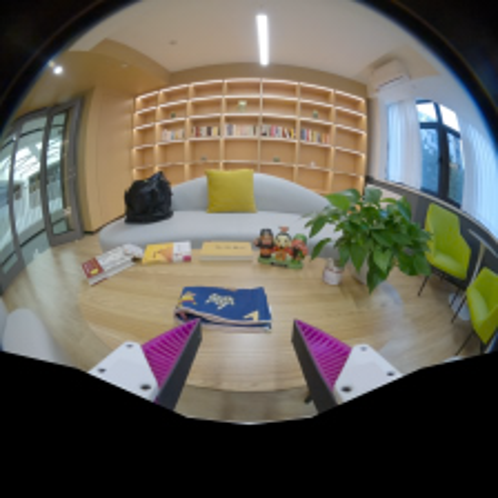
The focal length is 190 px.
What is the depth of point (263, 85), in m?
2.178
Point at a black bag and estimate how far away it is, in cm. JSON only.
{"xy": [147, 201], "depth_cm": 119.1}
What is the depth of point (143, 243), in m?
1.056
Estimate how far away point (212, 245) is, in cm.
80.5
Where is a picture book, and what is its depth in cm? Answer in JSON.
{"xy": [167, 252], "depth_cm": 73.9}
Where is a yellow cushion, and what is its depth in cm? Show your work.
Location: (227, 190)
Opposite edges: (207, 191), (252, 191)
Span in the image = 252 - 207 = 45 px
True span ≈ 36.8 cm
Depth = focal length × true span / span in the image = 190 × 36.8 / 45 = 155.4 cm
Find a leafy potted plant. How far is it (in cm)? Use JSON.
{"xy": [376, 232], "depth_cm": 45.5}
